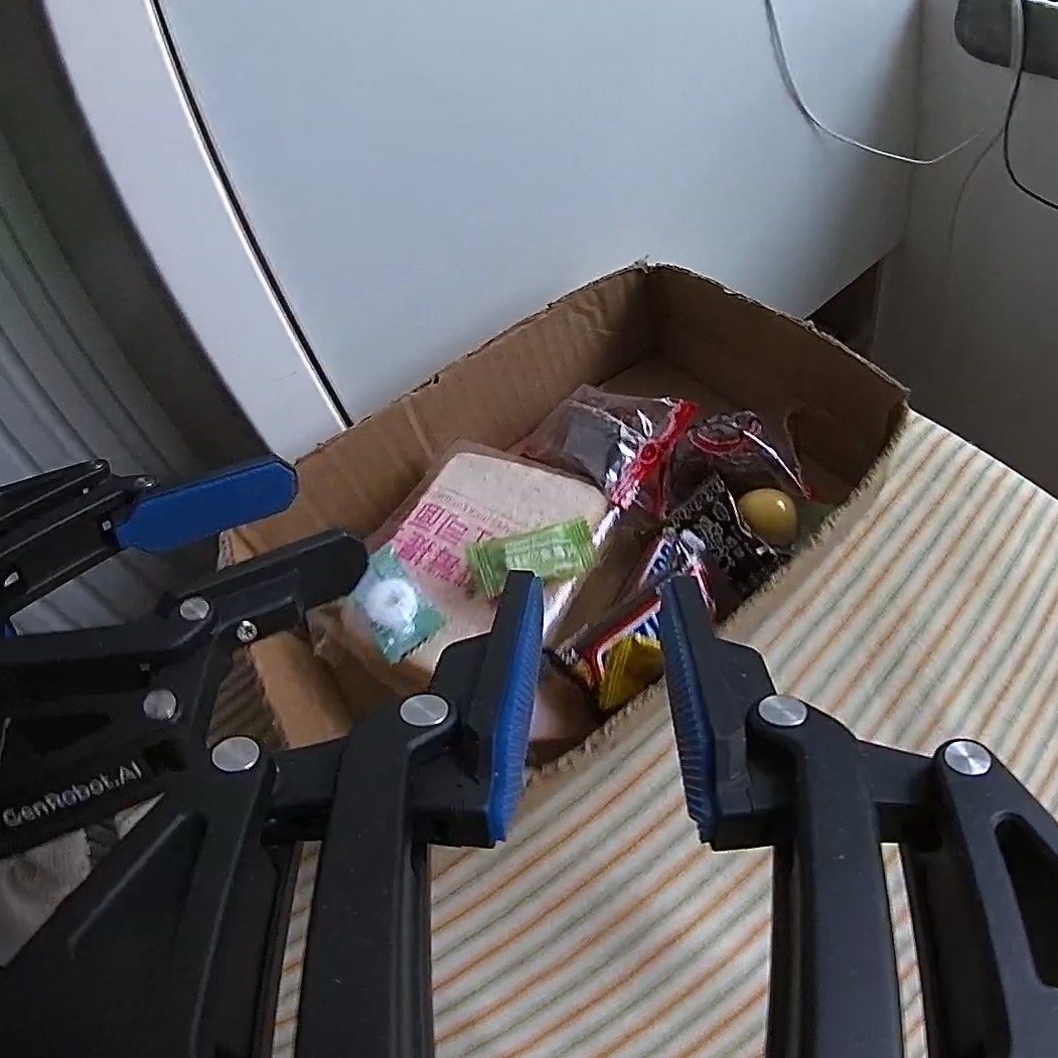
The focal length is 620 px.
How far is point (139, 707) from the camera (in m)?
0.083
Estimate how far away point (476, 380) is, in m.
0.293
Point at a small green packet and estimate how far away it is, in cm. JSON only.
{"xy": [559, 552], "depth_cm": 22.9}
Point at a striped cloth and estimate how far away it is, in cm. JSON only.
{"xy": [598, 951], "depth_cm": 15.7}
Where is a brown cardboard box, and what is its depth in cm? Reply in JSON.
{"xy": [642, 328], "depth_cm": 34.1}
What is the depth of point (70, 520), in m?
0.122
